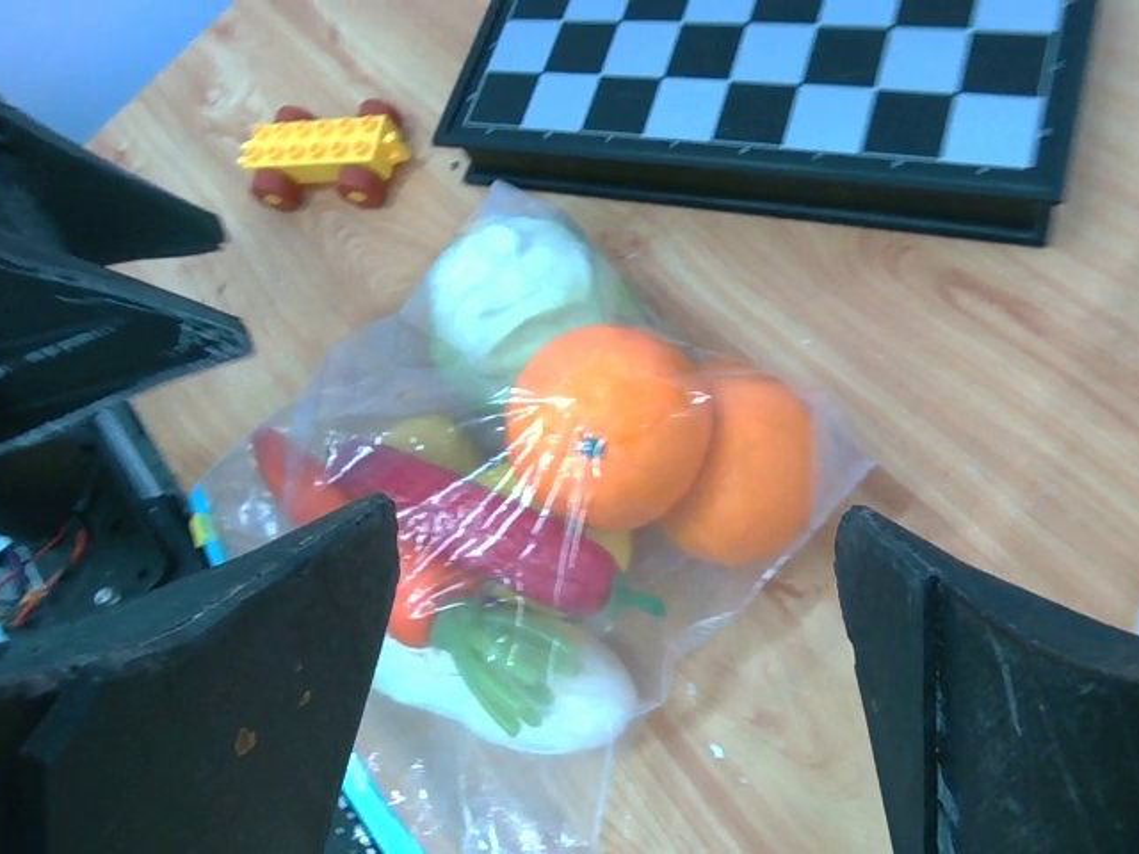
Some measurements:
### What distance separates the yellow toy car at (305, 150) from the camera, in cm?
roughly 45.7 centimeters

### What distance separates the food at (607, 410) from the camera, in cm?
roughly 25.8 centimeters

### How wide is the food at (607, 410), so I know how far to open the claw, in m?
roughly 0.071 meters

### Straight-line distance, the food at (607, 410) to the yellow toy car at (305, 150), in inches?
roughly 12.6 inches

